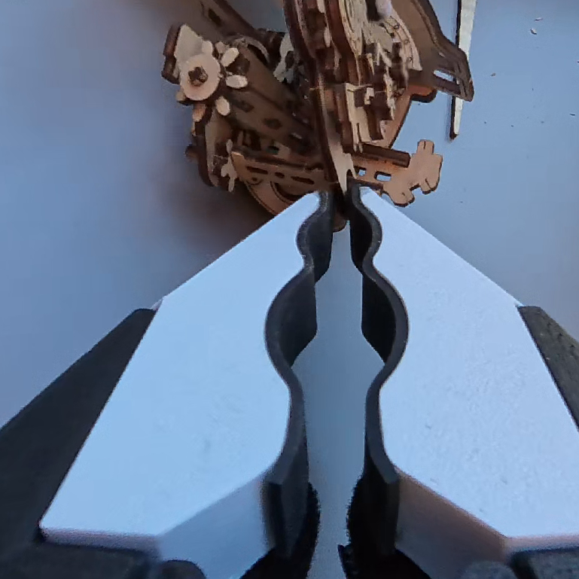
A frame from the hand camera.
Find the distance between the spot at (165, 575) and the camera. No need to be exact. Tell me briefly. Somewhere near 6 cm.
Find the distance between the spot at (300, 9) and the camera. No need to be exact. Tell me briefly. Somewhere near 12 cm.
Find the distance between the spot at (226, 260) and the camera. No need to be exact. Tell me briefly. Somewhere near 11 cm.
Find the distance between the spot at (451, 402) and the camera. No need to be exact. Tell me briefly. Somewhere near 8 cm.
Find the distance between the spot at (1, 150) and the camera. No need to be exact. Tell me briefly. Somewhere near 17 cm.
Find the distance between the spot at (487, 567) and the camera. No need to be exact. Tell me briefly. Somewhere near 6 cm.
